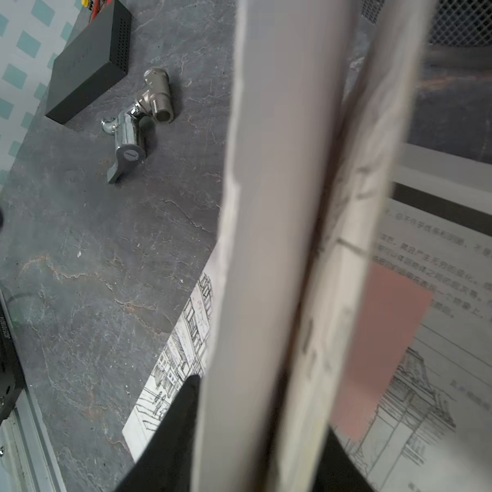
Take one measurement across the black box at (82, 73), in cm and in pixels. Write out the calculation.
Physical span: about 17.3 cm
Edges: (46, 113), (130, 24)
Apparent span = sqrt((130 - 46)^2 + (113 - 24)^2) = 122 px
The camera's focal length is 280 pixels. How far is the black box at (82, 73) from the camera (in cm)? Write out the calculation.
Distance = focal length * physical span / apparent span = 280 * 17.3 / 122 = 39.7 cm
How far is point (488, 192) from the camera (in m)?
0.138
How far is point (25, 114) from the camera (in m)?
0.542
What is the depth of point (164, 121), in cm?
28.5
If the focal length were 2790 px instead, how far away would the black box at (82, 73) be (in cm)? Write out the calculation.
Distance = focal length * physical span / apparent span = 2790 * 17.3 / 122 = 395.6 cm
